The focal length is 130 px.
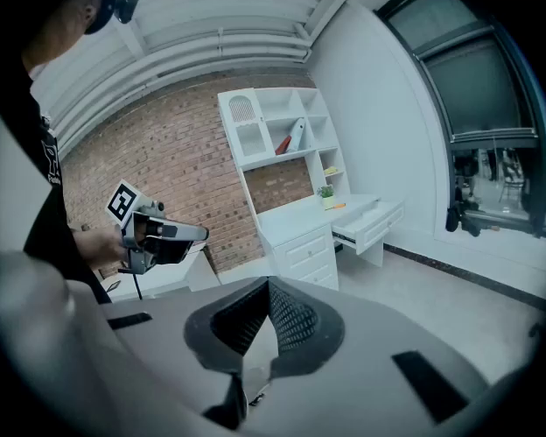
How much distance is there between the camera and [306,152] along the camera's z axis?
1.139m

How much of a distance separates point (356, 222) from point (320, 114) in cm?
107.7

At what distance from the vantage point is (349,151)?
132.8 centimetres

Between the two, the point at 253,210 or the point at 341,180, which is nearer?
the point at 253,210

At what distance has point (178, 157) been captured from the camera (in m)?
1.027

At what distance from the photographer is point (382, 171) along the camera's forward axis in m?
1.051

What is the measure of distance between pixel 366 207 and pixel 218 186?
1.299 m

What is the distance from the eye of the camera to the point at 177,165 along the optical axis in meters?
1.039

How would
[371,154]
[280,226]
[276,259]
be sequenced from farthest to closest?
[371,154] → [280,226] → [276,259]

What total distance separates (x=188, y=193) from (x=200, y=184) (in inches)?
5.93

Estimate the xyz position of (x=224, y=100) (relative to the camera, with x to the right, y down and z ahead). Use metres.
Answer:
(-0.380, -0.927, 0.785)

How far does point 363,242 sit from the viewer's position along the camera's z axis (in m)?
0.638

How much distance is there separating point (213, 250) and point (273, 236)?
2.575ft

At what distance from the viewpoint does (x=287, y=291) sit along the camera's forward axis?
0.275ft

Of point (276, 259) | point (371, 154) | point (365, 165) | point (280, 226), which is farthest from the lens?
point (365, 165)

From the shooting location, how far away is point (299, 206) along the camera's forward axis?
1341 mm

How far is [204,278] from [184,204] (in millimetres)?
716

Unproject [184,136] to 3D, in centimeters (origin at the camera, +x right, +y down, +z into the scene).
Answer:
(-86.4, -79.5, 100.5)

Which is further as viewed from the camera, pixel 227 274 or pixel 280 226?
pixel 227 274

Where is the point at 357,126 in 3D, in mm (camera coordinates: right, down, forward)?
(903, -965, 1087)

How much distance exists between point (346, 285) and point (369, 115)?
166.5 cm

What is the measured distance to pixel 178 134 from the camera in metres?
0.985
